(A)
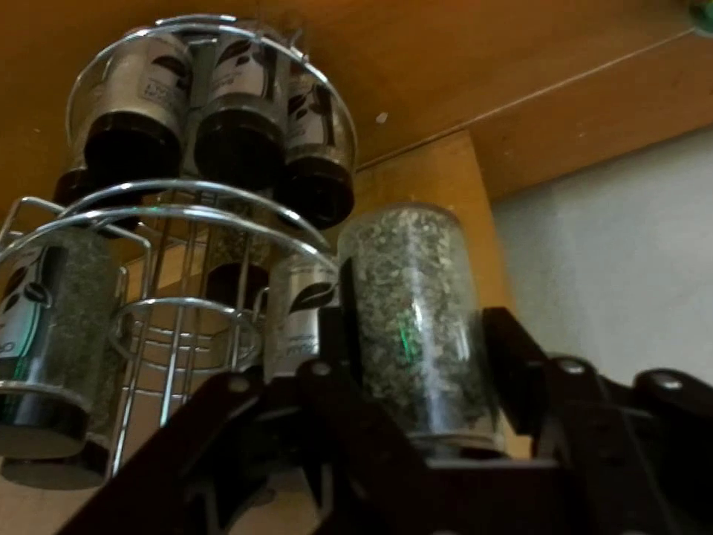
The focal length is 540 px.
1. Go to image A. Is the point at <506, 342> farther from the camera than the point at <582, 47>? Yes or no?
no
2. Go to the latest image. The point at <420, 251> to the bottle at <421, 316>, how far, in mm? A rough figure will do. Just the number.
23
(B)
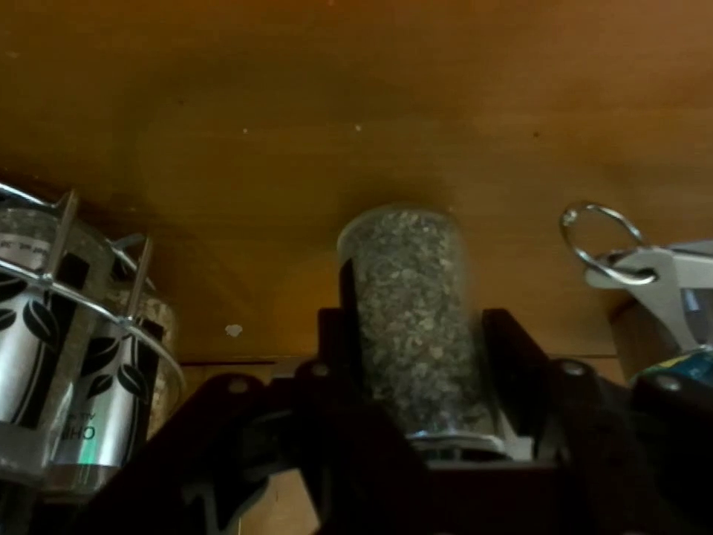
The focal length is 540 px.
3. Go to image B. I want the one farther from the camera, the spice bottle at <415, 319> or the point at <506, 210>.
point at <506, 210>
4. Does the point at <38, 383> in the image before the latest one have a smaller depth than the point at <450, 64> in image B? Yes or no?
no
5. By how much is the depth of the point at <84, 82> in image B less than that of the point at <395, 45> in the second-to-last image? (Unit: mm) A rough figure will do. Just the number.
195
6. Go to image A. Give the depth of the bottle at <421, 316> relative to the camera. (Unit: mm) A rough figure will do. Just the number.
157
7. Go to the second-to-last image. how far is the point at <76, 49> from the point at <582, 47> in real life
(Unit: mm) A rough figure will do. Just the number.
312
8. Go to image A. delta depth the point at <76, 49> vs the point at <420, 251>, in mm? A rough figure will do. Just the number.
155
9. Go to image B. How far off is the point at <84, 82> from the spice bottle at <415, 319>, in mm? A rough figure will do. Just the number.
113
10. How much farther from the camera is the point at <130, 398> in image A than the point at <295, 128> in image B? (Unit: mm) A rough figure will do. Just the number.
96
